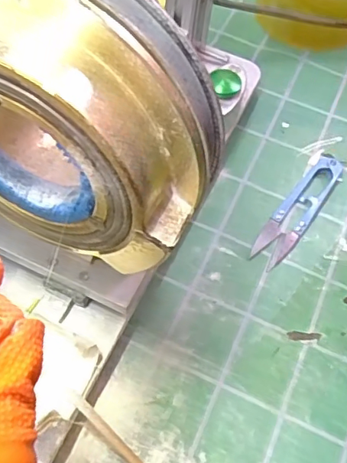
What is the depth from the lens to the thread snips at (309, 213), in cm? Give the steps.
Opposite edges: (342, 164), (267, 269)
Physical size parallel to the image plane ≈ 9.0 cm
Size in pixels = sqrt((342 - 267)^2 + (269 - 164)^2) = 129 px
Focal length ≈ 510 px
Distance from the camera = focal length * physical size / size in pixels = 510 * 9.0 / 129 = 35.6 cm
